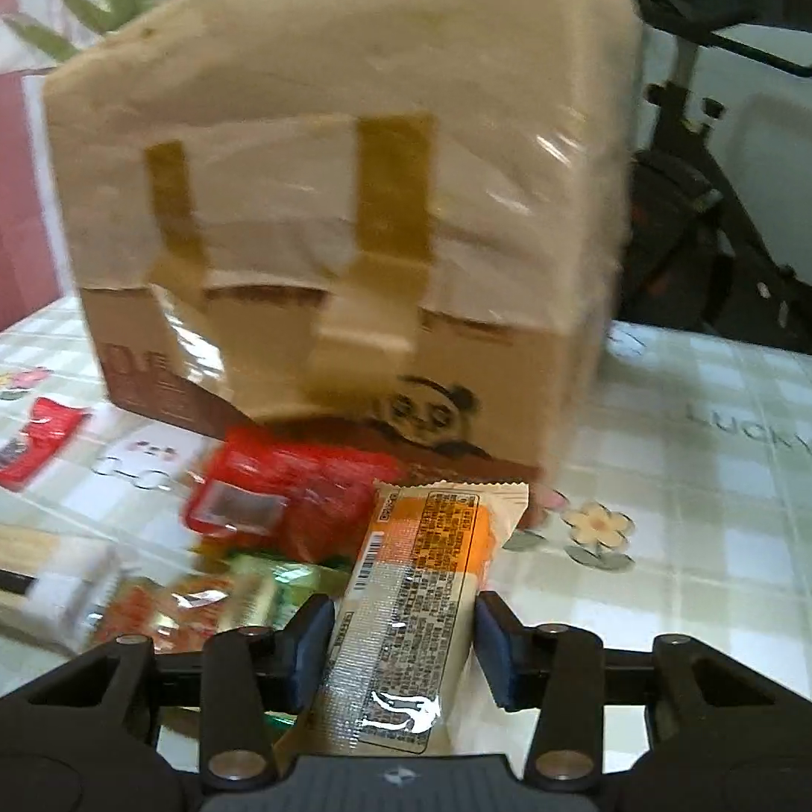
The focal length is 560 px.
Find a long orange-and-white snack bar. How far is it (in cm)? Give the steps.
Position in the image: (416, 595)
Endpoints: (345, 597), (472, 634)
Size in pixels = sqrt((472 - 345)^2 + (634 - 597)^2) = 132 px
Real size ≈ 3.2 cm
Depth = focal length * real size / size in pixels = 560 * 3.2 / 132 = 13.6 cm
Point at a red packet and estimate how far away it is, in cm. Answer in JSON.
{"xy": [285, 498], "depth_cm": 22.8}
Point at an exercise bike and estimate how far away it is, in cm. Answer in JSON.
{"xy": [728, 199], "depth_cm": 91.5}
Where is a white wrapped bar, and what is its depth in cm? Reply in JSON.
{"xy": [32, 580], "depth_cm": 19.0}
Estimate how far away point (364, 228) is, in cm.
17.8
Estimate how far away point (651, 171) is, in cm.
104.1
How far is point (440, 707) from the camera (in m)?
0.108
